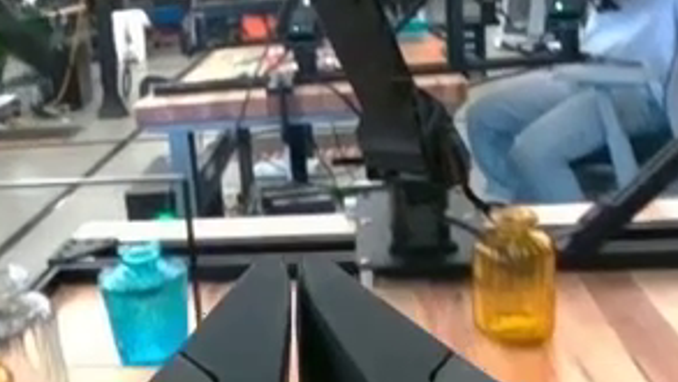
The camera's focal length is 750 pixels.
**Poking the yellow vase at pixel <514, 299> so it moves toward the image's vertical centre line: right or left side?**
Right

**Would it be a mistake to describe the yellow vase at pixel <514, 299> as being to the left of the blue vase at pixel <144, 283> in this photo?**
Yes

